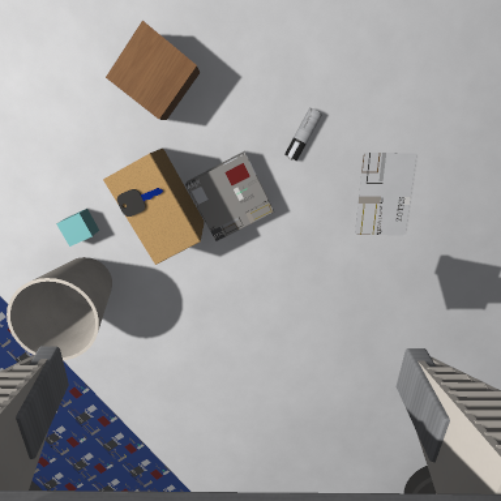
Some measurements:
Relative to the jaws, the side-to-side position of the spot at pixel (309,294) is 3 inches right.
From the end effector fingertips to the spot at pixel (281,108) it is 13 inches.
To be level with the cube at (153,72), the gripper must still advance 11 inches.
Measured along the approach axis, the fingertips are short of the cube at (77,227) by 11 inches.
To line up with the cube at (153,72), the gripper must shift left.
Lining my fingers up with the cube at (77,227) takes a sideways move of 6 inches left.
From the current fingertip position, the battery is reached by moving 3 inches right, 0 inches up and 12 inches forward.
